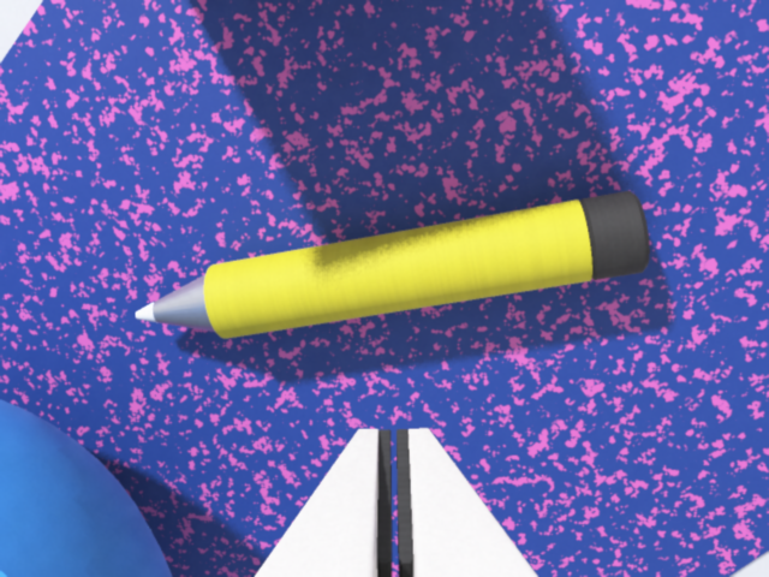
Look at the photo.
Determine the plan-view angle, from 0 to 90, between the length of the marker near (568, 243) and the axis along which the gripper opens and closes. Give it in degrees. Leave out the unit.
11

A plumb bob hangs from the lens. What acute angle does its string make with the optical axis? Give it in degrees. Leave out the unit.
18

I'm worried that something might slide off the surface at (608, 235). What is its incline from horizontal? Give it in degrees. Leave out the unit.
16

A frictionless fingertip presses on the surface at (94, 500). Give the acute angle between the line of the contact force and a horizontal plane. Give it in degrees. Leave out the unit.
20

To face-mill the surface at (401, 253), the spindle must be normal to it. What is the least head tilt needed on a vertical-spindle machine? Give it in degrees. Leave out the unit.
40

